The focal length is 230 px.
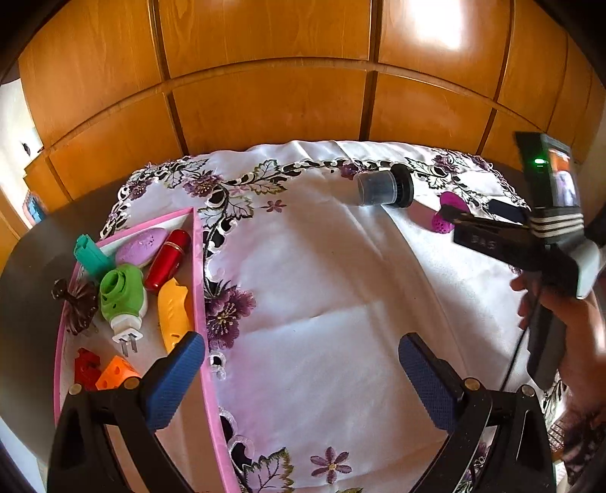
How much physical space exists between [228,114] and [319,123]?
181 millimetres

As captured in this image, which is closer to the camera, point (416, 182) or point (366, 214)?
point (366, 214)

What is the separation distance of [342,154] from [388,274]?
236mm

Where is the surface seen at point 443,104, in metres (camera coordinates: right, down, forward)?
(0.331, -0.372, 0.367)

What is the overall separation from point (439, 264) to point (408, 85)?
39.4 cm

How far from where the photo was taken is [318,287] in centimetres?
20.8

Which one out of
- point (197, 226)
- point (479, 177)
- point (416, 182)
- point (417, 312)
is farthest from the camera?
point (479, 177)

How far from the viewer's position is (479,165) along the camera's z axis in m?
0.385

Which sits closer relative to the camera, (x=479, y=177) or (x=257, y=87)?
(x=257, y=87)

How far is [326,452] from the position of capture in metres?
0.124

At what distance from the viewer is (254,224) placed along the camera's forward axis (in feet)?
0.827

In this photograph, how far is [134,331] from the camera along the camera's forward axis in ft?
0.507

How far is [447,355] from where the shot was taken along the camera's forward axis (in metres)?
0.165

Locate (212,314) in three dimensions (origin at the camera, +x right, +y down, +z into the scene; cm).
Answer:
(-7.9, 4.4, 19.3)

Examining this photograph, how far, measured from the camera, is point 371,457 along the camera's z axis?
0.390 ft

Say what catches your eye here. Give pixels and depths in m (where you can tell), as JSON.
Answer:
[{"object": "dark counter", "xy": [27, 303]}, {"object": "white cloth", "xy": [341, 288], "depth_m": 0.207}]

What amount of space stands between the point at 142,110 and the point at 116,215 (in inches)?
8.58

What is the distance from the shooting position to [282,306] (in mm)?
196
